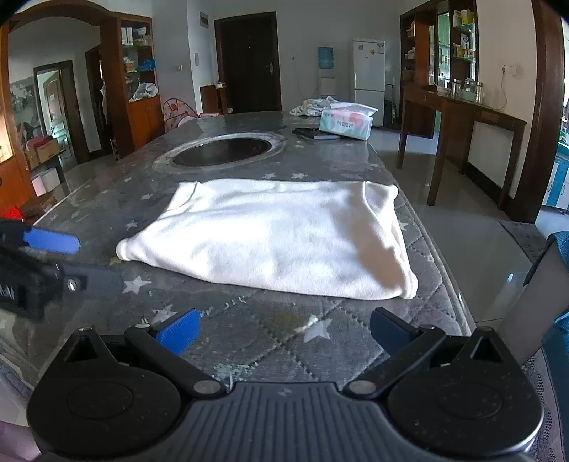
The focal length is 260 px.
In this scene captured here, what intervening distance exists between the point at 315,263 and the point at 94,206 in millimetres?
417

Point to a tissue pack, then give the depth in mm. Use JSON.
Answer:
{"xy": [347, 123], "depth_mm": 562}

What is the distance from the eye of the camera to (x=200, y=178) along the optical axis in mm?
429

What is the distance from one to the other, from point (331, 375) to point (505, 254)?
1.69 meters

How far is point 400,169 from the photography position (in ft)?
7.30

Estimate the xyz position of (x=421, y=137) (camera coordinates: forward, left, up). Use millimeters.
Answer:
(3350, -2062, 1642)

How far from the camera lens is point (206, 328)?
18.5cm

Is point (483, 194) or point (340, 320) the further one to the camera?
point (483, 194)

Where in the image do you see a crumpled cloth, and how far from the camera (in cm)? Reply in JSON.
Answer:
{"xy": [313, 105], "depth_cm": 91.3}

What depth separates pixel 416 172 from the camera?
218.5 cm

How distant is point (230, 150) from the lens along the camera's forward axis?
571mm

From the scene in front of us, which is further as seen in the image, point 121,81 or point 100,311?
point 121,81

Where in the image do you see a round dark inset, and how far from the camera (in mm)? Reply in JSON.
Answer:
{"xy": [222, 151], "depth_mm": 568}

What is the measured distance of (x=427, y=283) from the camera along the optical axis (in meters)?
0.21

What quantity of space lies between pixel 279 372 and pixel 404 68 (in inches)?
187.04

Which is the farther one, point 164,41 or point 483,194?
point 164,41

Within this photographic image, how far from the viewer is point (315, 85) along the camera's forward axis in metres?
3.77

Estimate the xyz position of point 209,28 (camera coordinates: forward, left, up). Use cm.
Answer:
(316.2, 124.4, 364.6)

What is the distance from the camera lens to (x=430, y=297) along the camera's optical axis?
19.5 cm

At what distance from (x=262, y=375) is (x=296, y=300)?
0.07 meters
